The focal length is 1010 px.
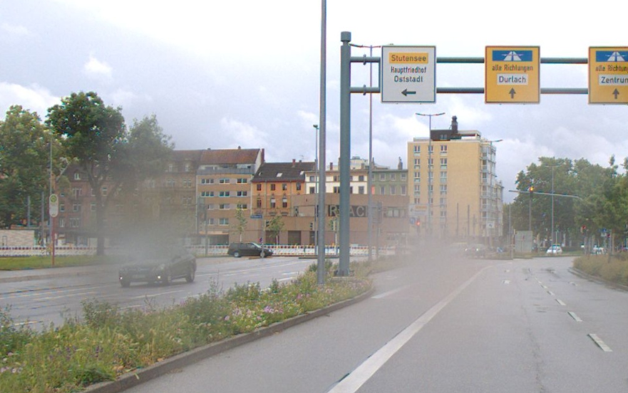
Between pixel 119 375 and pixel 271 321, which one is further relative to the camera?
pixel 271 321

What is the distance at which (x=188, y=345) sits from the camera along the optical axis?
11986 mm

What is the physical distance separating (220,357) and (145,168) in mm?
61189

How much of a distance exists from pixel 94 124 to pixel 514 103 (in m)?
45.5

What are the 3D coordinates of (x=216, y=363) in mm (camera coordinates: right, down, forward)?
(-1109, 1832, 11760)

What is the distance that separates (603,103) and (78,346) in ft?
78.7

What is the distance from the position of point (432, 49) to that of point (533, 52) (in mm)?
3192

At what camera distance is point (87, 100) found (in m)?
71.0

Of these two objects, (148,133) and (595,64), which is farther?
(148,133)

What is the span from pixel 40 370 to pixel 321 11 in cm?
1876

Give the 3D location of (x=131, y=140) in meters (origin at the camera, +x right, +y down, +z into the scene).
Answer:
(-12.68, -3.70, 72.74)

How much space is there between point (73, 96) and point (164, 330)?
61.7 m

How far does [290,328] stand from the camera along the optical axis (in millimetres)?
16441

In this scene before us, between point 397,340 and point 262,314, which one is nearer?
point 397,340

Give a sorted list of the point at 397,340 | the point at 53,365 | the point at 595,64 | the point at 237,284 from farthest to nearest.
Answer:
the point at 595,64 → the point at 237,284 → the point at 397,340 → the point at 53,365

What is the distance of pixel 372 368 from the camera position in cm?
1153

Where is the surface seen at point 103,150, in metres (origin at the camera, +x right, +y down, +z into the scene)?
(-14.15, -2.97, 70.51)

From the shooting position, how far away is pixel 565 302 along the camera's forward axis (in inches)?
1024

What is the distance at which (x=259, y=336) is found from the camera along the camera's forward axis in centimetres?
1465

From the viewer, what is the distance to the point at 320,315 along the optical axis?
1951 cm

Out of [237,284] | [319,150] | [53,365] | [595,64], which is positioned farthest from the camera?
[595,64]

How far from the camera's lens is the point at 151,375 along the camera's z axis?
34.0 feet

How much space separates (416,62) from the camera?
31.9 meters
